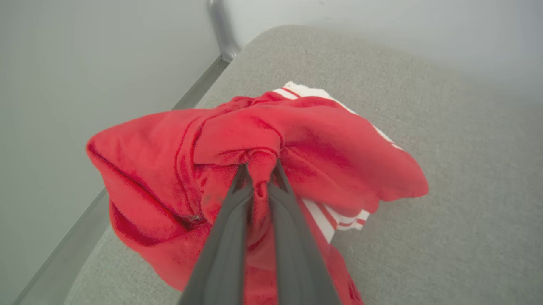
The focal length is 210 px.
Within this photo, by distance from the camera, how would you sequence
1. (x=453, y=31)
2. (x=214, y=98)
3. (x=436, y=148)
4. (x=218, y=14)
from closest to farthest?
(x=436, y=148)
(x=214, y=98)
(x=453, y=31)
(x=218, y=14)

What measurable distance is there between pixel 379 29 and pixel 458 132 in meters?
0.279

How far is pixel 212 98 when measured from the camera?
282 mm

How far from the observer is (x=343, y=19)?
0.433 meters

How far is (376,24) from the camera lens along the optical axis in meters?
0.408

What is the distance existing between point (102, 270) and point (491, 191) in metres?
0.404

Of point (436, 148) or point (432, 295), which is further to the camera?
point (436, 148)

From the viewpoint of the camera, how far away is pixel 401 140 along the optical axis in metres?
0.234

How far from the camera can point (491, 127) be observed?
0.246m

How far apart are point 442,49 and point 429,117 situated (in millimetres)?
233

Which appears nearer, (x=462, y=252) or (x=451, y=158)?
(x=462, y=252)

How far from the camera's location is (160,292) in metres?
0.185

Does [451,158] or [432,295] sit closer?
[432,295]

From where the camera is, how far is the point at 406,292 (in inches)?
6.59

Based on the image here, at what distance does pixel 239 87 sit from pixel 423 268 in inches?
11.27

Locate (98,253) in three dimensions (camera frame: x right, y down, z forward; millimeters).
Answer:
(-175, 110, 204)

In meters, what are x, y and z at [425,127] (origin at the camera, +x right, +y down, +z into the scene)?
(0.187, -0.022, 0.245)

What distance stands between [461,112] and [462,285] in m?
0.205

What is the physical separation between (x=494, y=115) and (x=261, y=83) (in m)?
0.313

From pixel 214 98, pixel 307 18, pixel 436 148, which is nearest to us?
pixel 436 148

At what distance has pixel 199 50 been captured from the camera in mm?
585

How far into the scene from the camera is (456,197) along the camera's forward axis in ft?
0.661

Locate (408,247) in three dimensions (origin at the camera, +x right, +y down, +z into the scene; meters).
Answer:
(0.125, 0.092, 0.183)
